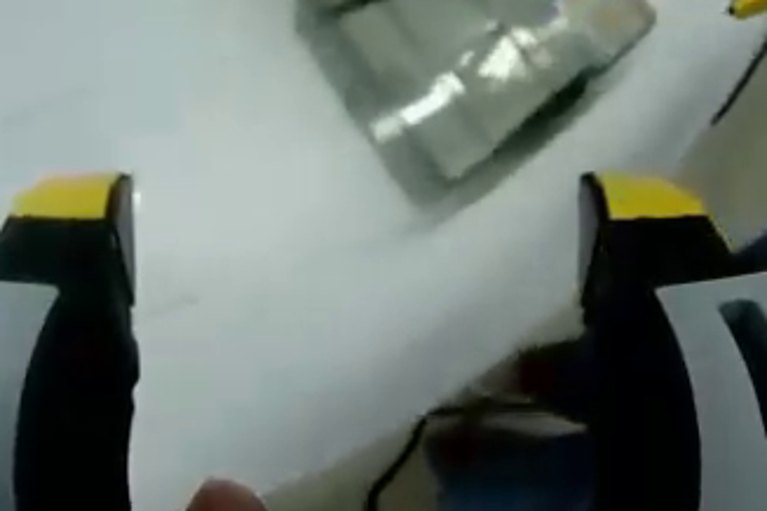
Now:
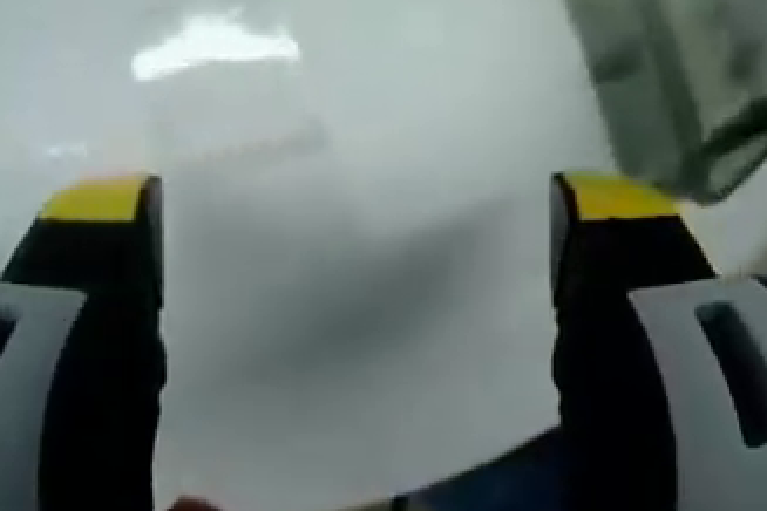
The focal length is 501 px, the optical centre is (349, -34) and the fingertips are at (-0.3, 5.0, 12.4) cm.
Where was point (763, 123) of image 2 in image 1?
[552, 108]
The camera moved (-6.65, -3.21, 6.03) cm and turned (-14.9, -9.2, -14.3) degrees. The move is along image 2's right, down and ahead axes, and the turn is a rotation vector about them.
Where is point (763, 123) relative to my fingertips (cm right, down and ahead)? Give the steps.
Match in image 1: (552, 108)
Lens distortion: too large to triangulate
Depth by eye ≈ 16.1 cm
Right of the camera ≈ 18.9 cm
Down from the camera ≈ 7.2 cm
From the fingertips = (right, down, depth) - fingertips = (18.9, 7.2, 16.1) - (-0.3, 5.0, 12.4) = (19.2, 2.2, 3.7) cm
Between the fingers? no
